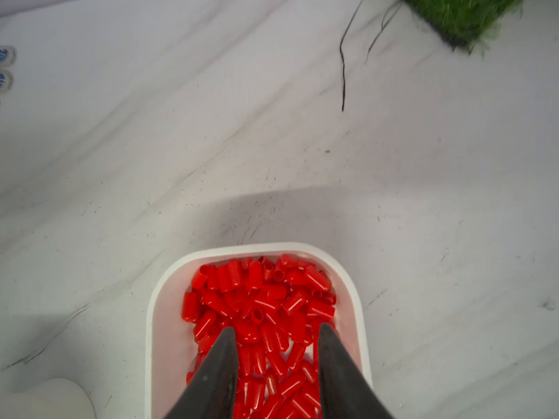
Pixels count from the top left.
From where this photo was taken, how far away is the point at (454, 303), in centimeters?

Roughly 22.0 cm from the viewpoint.

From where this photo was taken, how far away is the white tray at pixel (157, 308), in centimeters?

Roughly 18.6 cm from the viewpoint.

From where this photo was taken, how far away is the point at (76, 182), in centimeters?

Roughly 28.3 cm from the viewpoint.

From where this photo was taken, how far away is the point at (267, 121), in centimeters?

Roughly 26.4 cm from the viewpoint.

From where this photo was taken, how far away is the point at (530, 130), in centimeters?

Roughly 23.2 cm from the viewpoint.

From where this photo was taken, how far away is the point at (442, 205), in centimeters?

Roughly 23.2 cm from the viewpoint.

